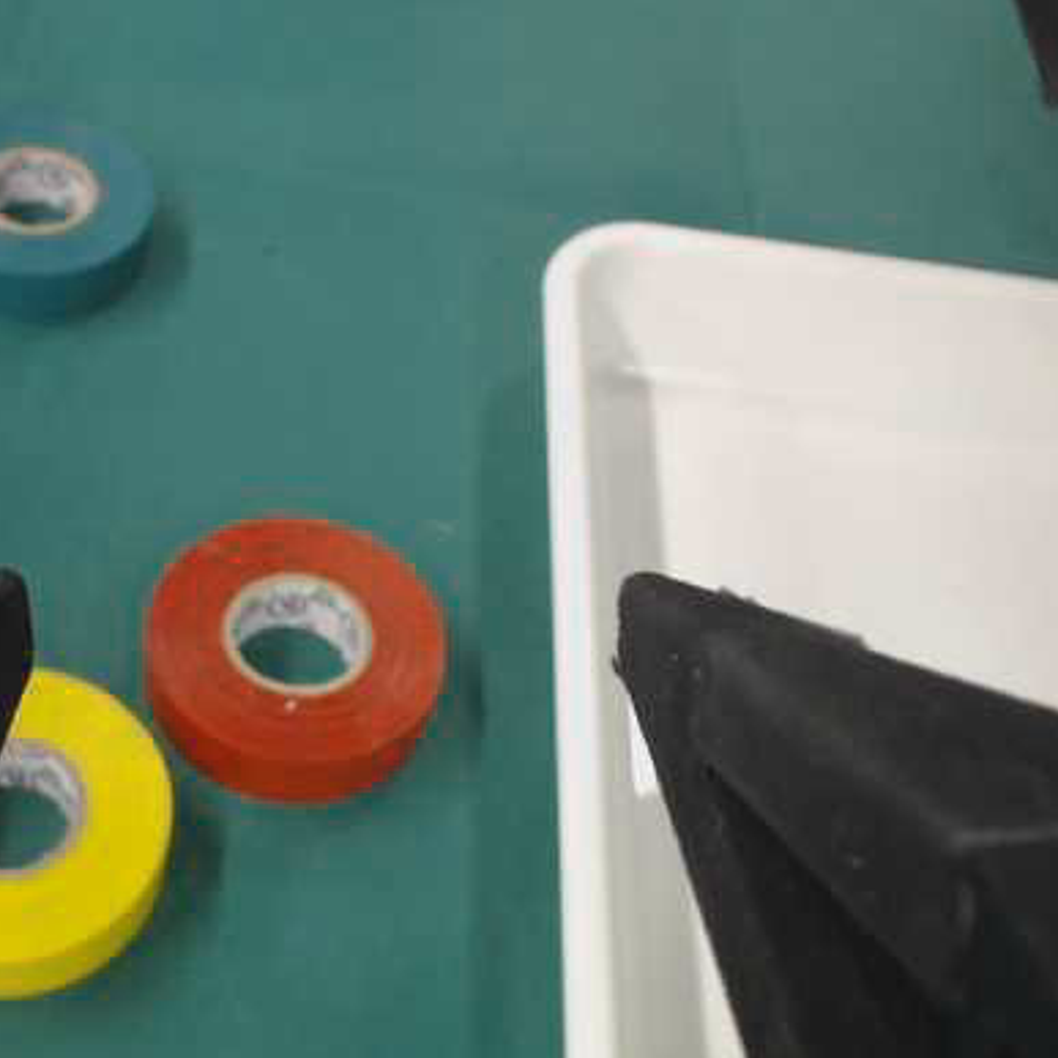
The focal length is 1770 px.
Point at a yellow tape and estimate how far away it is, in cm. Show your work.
Pixel: (28, 930)
Edges: (20, 995), (120, 706)
Apparent size = √((120 - 20)² + (995 - 706)²) = 306 px
Actual size ≈ 6.8 cm
Depth = focal length × actual size / apparent size = 1770 × 6.8 / 306 = 39.3 cm
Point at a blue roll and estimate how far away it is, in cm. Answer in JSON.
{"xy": [34, 203], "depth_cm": 51.8}
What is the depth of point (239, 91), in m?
0.572
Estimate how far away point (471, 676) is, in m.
0.443
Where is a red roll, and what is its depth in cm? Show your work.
Pixel: (277, 739)
Edges: (146, 660), (444, 660)
Apparent size = 444 - 146 = 298 px
Actual size ≈ 7.1 cm
Depth = focal length × actual size / apparent size = 1770 × 7.1 / 298 = 42.2 cm
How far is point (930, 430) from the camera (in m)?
0.520
